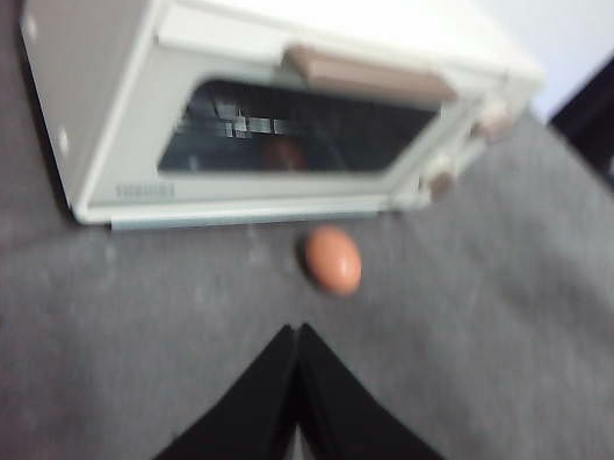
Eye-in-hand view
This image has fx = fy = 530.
**Could you estimate how far the spot at pixel 244,352 is from the camera?
(A) 24 inches
(B) 15 inches**
B

**Which is closer to where the photo was taken from, the spot at pixel 117,360 or the spot at pixel 432,177?
(A) the spot at pixel 432,177
(B) the spot at pixel 117,360**
B

**Tell me the distance between the camera and the spot at pixel 291,18.
(A) 49 inches
(B) 18 inches
(C) 11 inches
(D) 30 inches**
C

**What depth does the camera see the spot at pixel 88,441 at?
(A) 6 inches
(B) 12 inches
(C) 21 inches
(D) 38 inches**
B

